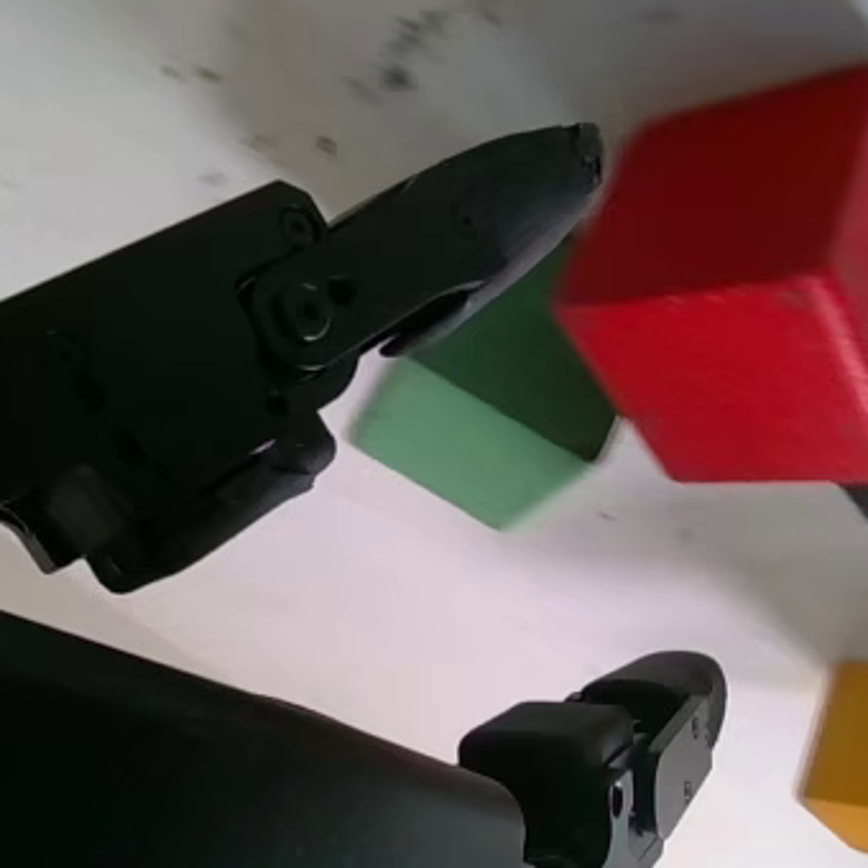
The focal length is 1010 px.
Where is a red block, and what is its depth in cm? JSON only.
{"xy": [756, 292], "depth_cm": 14.7}
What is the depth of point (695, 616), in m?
0.33
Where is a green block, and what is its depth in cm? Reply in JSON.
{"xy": [488, 419], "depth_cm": 21.3}
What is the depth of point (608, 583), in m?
0.33
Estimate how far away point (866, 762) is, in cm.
30.7
